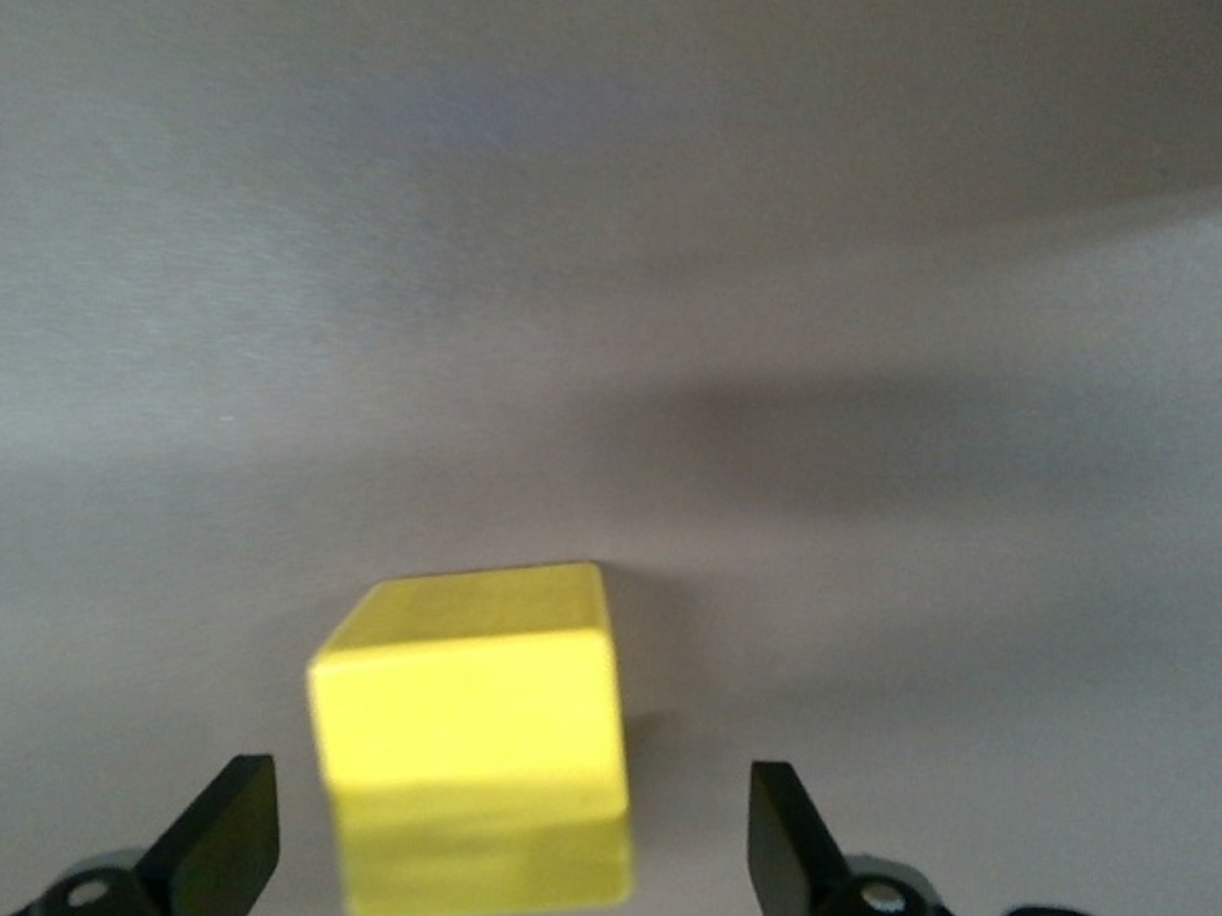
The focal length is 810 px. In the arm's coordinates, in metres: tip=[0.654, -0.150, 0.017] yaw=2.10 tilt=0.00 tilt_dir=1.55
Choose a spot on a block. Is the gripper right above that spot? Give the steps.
Block: pixel (469, 735)
Spot straight below the gripper: (520, 781)
Error right in the picture ≈ -0.006 m
Error up in the picture ≈ 0.024 m
Picture right, in the arm's axes = (cos(yaw), sin(yaw)) = (cos(2.10), sin(2.10)) = (-0.505, 0.863)
Picture up, in the arm's axes = (-sin(yaw), cos(yaw)) = (-0.863, -0.505)
Move = error right · picture right + error up · picture up = -0.006 · (-0.505, 0.863) + 0.024 · (-0.863, -0.505) = (-0.018, -0.017) m
Target = tip + move = (0.654, -0.150) + (-0.018, -0.017) = (0.636, -0.167) m
Length of the move = √((-0.018)² + (-0.017)²) = 0.025 m
Lined up (within 0.02 m)? 0.025 ≥ 0.02, so no
